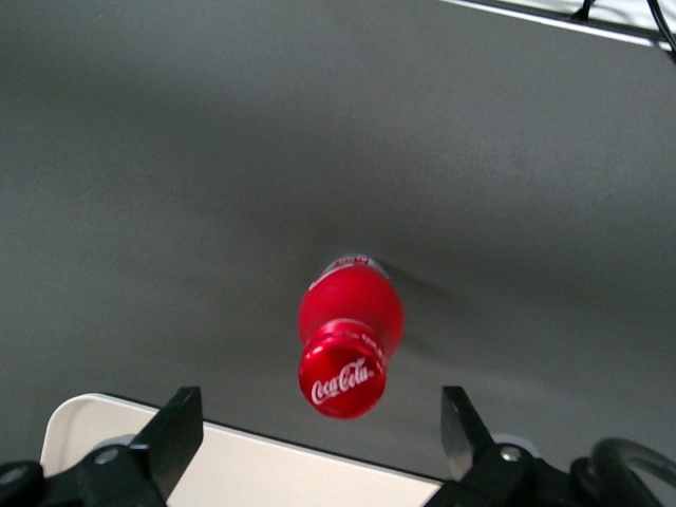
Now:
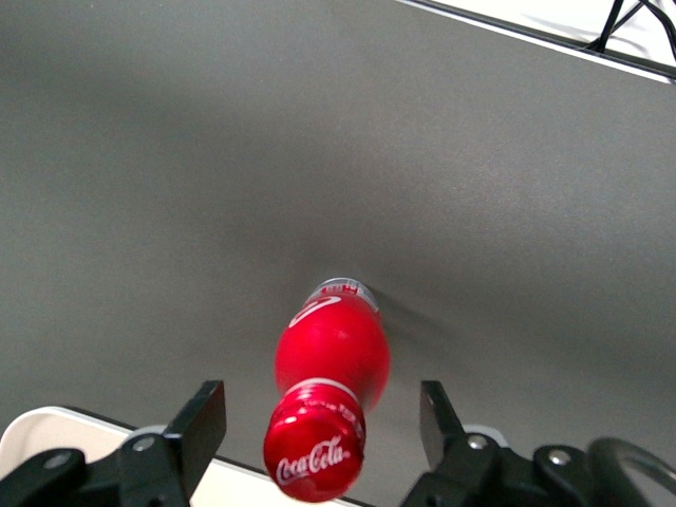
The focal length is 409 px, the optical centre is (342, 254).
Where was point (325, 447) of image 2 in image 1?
[352, 368]
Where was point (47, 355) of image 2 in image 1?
[81, 346]
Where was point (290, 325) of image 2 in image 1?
[310, 288]
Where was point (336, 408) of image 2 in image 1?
[359, 336]
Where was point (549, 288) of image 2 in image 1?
[550, 250]
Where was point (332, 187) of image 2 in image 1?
[337, 169]
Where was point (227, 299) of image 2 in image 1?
[246, 281]
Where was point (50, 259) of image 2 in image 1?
[78, 256]
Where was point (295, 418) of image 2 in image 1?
[323, 347]
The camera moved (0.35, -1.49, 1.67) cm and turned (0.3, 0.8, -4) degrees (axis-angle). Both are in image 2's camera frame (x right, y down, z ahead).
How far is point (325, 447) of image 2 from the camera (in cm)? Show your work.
Match in image 1: (352, 368)
Lens distortion: small
Corrected for the turn = (352, 368) rotated by (-0.3, -0.8, 4) degrees = (338, 371)
Parallax in y = 371 − 447 = -76 px
Pixels from centre = 371 − 254 = 117 px
Depth = (focal length × move down − pixels from centre × move ahead) / parallax = (409 × (-1.49) − 117 × 1.67) / (-76) = (-609.41 − 195.39) / (-76) = -804.8 / (-76) = 10.6 cm
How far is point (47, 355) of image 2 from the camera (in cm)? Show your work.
Match in image 1: (81, 346)
Lens distortion: small
Corrected for the turn = (81, 346) rotated by (-0.3, -0.8, 4) degrees = (67, 330)
Parallax in y = 330 − 355 = -25 px
Pixels from centre = 330 − 254 = 76 px
Depth = (focal length × move down − pixels from centre × move ahead) / parallax = (409 × (-1.49) − 76 × 1.67) / (-25) = (-609.41 − 126.92) / (-25) = -736.33 / (-25) = 29.5 cm
